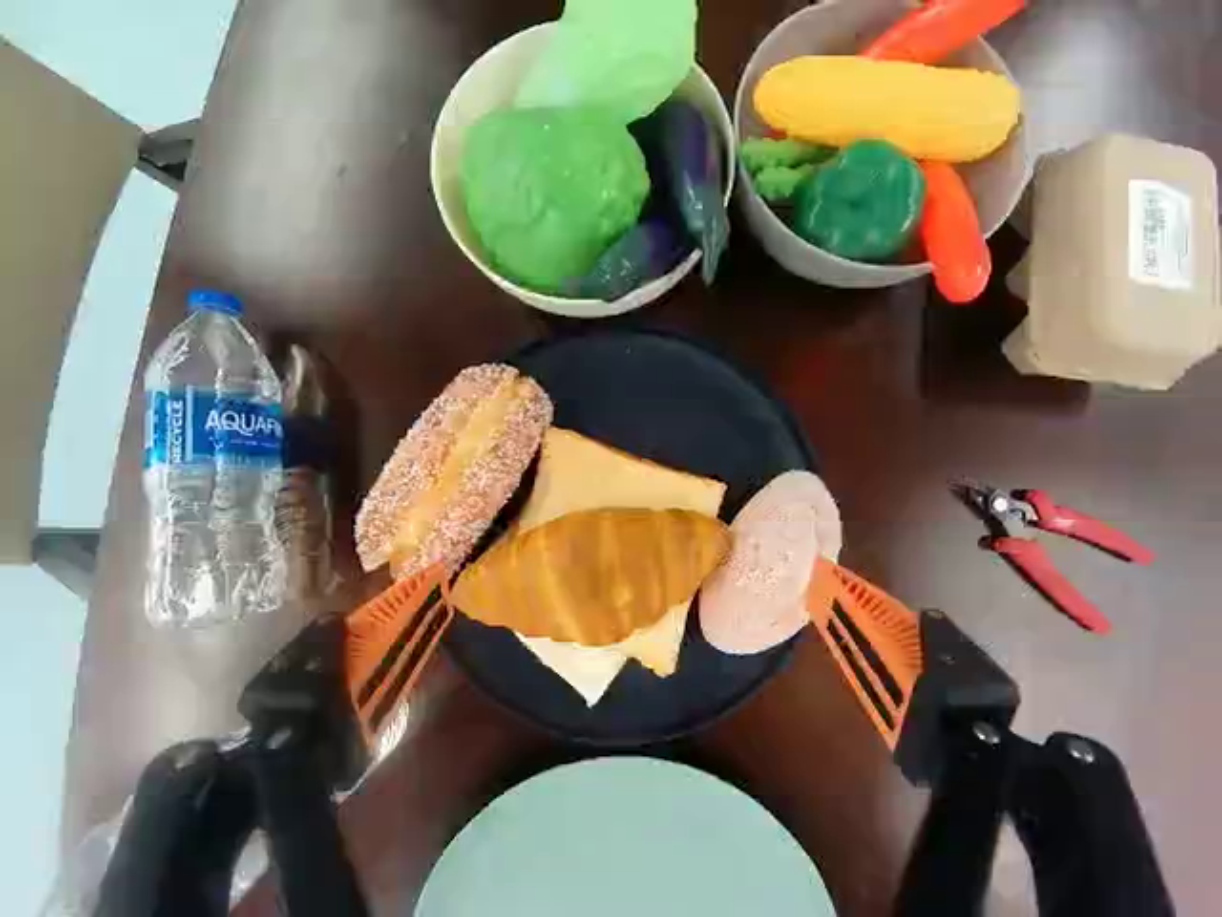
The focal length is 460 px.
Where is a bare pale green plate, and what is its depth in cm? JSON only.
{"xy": [621, 851], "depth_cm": 27.4}
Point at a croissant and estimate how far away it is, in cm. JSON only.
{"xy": [596, 574], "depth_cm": 21.0}
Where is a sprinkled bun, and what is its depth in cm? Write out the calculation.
Location: (455, 472)
Edge pixels: (383, 567), (523, 375)
Size in pixels = √((523 − 383)² + (567 − 375)²) = 238 px
Actual size ≈ 12.7 cm
Depth = focal length × actual size / size in pixels = 460 × 12.7 / 238 = 24.5 cm
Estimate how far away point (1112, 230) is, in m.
0.239
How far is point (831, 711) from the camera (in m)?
0.287
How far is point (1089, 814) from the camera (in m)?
0.086
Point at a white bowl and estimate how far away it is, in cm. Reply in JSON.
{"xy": [451, 203], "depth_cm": 24.7}
